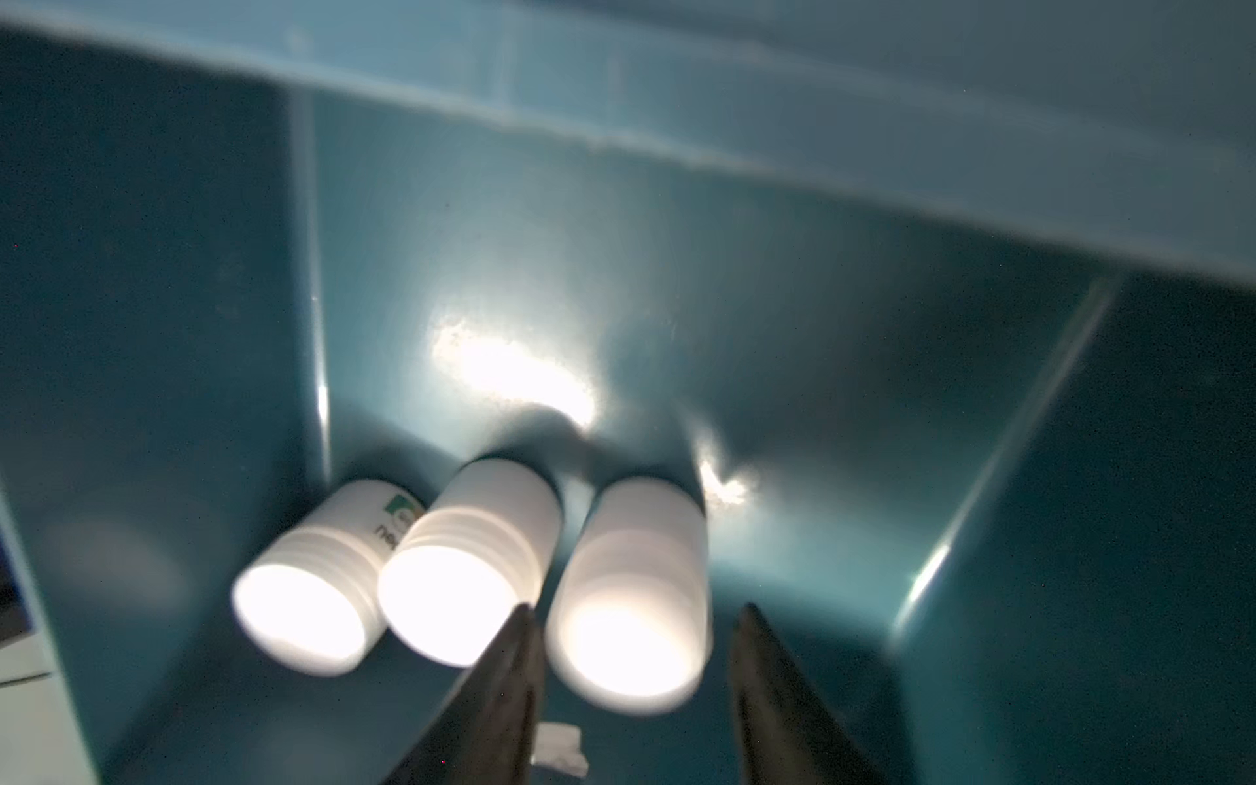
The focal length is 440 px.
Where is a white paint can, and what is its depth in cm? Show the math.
Pixel: (632, 598)
Edges: (565, 568), (712, 622)
Size in the image = √((712 - 565)² + (622 - 568)²) = 157 px
True size ≈ 3.4 cm
Distance = focal length × true size / size in the image = 440 × 3.4 / 157 = 9.5 cm
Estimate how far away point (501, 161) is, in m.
0.095
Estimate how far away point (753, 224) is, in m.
0.096
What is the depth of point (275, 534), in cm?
11.6
